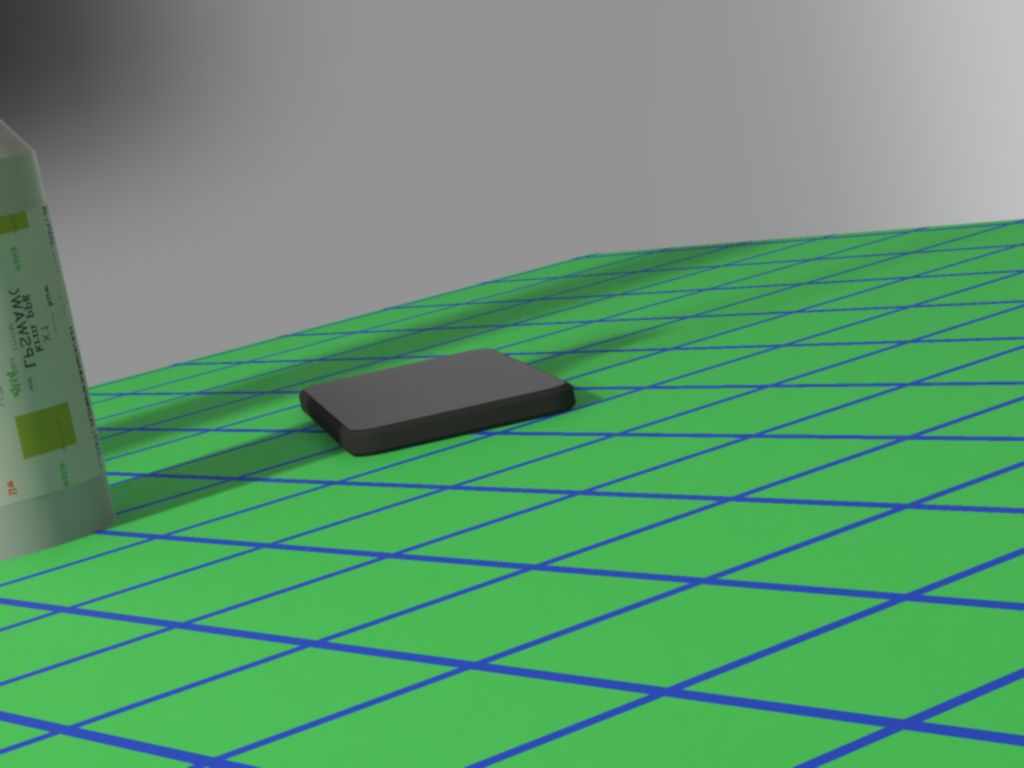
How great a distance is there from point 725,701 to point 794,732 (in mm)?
28

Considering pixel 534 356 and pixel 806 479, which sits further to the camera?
pixel 534 356

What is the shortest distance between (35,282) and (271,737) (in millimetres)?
297

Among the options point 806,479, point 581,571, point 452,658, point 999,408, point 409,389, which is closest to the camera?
point 452,658

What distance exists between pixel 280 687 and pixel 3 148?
10.87 inches

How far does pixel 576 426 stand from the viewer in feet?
2.536

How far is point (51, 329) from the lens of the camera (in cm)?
74.8

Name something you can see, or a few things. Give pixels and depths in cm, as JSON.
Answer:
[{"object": "phone", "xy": [433, 401], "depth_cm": 82.7}]

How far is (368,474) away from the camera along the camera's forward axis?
761 millimetres

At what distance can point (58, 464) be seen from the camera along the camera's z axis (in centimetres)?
74.5

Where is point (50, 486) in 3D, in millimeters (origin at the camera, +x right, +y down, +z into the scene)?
(-130, 29, 743)

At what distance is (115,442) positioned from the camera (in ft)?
3.127

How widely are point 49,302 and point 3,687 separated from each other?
203 millimetres

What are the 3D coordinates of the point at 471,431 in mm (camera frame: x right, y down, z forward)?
(-12, 14, 799)

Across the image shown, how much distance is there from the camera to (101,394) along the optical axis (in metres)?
1.128

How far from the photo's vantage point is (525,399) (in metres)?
0.801

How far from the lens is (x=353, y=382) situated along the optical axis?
0.919m

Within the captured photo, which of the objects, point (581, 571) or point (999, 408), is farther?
point (999, 408)
